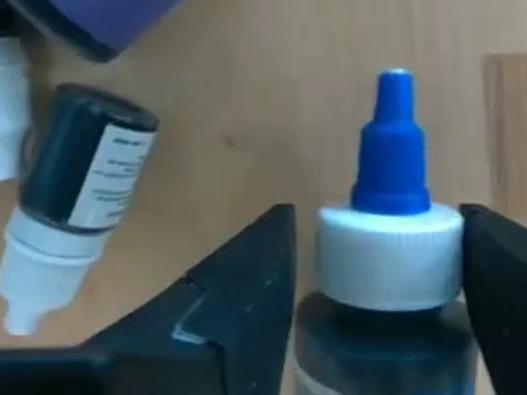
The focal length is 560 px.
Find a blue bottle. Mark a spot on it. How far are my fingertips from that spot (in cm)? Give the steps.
Where the fingertips would meet: pixel (389, 236), depth ≈ 10.9 cm
Blue bottle: pixel (385, 346), depth ≈ 8.9 cm
Forward = object depth − fingertip depth = 8.9 − 10.9 = -2.0 cm
Right of the fingertips ≈ -0.3 cm
Down from the fingertips ≈ 1.4 cm
Straight-line distance = √(forward² + right² + down²) = √((-2.0)² + (-0.3)² + 1.4²) = 2.5 cm
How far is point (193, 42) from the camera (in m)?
0.113
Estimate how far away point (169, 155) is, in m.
0.115
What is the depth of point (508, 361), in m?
0.083
